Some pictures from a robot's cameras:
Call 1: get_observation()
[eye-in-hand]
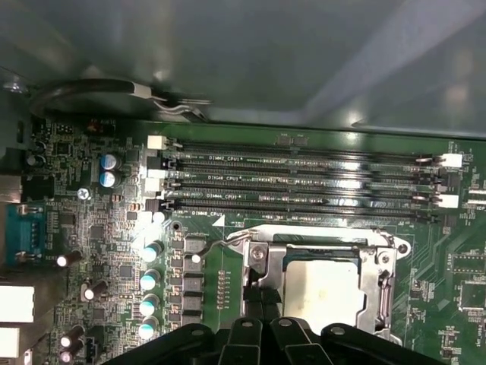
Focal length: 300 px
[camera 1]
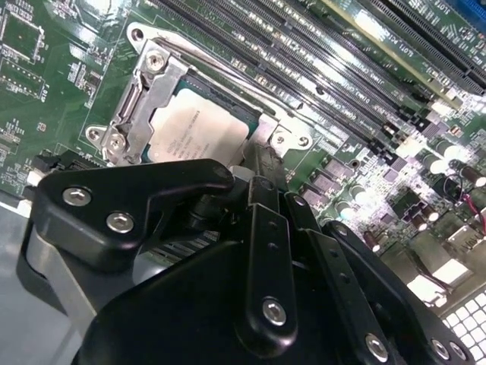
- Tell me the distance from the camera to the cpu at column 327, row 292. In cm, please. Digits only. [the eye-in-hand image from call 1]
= 16.1
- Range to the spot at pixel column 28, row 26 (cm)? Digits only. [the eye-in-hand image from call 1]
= 7.0
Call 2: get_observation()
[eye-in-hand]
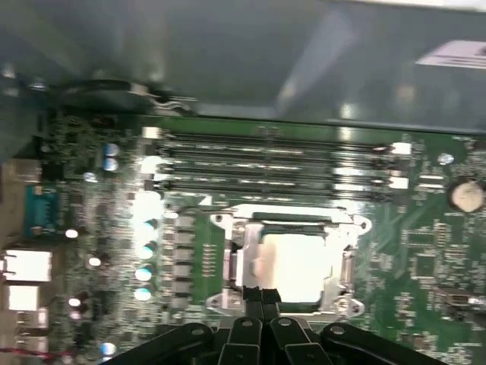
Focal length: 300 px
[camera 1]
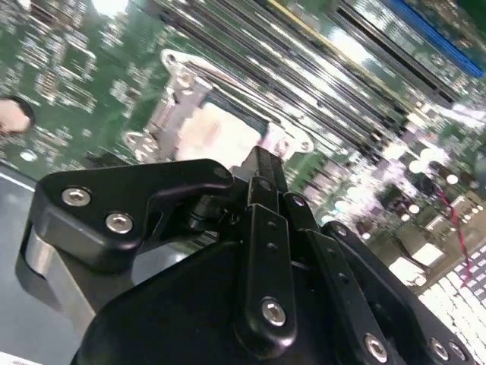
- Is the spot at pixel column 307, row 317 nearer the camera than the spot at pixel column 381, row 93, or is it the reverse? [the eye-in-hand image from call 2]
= spot at pixel column 381, row 93
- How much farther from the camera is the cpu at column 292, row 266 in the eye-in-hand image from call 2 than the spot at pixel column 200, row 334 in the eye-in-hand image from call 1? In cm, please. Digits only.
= 8.4
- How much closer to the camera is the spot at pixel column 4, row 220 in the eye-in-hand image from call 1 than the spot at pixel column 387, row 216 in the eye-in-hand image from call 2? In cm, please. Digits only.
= 5.0
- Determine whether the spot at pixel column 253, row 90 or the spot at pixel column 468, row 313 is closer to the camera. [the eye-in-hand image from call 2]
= spot at pixel column 253, row 90
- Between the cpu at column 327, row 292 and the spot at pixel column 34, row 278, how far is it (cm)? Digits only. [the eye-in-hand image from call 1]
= 14.8
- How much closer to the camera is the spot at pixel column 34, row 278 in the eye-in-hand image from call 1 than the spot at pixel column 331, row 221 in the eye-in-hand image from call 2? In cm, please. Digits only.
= 5.1
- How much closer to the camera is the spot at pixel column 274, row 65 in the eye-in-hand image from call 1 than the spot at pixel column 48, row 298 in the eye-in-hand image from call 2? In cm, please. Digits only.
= 8.7
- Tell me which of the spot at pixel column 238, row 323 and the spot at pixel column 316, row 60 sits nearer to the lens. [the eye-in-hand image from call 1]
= spot at pixel column 316, row 60
